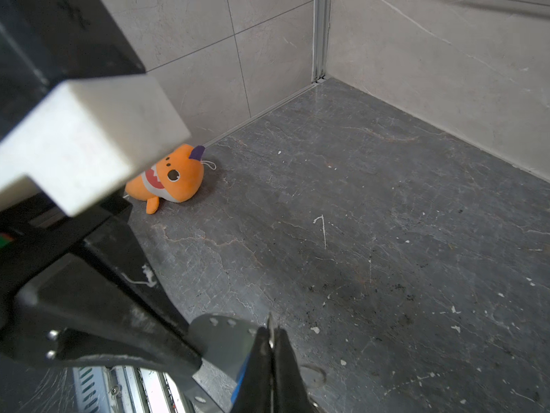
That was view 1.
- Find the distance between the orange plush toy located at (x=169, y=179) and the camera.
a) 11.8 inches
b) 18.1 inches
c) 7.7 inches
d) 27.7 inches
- b) 18.1 inches
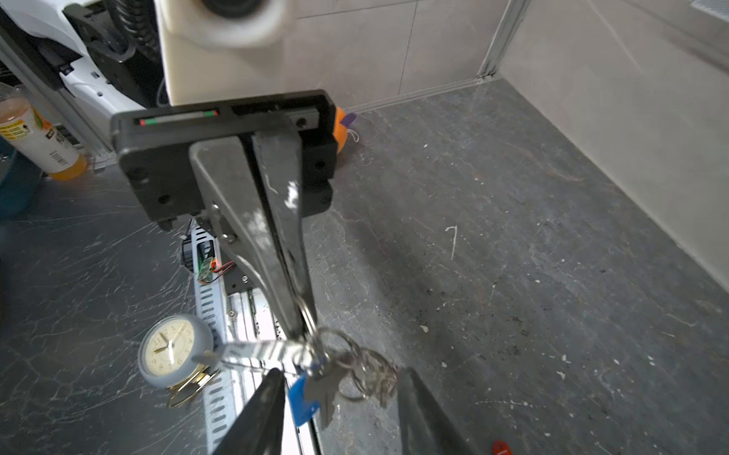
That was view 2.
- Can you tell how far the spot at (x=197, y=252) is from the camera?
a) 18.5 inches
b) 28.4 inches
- a) 18.5 inches
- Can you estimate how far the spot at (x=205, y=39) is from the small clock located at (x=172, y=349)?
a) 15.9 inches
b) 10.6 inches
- a) 15.9 inches
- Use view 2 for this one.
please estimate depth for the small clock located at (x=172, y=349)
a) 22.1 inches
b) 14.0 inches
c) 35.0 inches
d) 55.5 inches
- b) 14.0 inches
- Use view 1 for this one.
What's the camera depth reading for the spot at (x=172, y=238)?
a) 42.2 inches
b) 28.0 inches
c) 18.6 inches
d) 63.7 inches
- c) 18.6 inches
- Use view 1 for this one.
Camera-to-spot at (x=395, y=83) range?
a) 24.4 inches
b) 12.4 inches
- a) 24.4 inches
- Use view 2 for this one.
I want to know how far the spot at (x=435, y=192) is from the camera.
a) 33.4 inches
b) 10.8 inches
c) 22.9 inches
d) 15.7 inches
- c) 22.9 inches
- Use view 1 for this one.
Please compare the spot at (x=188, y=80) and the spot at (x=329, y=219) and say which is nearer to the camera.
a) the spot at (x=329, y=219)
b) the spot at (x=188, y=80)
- a) the spot at (x=329, y=219)
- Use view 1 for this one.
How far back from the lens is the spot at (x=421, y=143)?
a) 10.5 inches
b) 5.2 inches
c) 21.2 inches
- c) 21.2 inches
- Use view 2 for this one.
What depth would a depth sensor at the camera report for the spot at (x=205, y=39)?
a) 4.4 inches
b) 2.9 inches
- b) 2.9 inches
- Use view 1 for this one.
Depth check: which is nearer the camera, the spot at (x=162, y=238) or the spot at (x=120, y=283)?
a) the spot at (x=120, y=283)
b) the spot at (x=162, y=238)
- a) the spot at (x=120, y=283)
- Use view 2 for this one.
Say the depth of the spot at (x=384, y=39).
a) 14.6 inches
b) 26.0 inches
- b) 26.0 inches
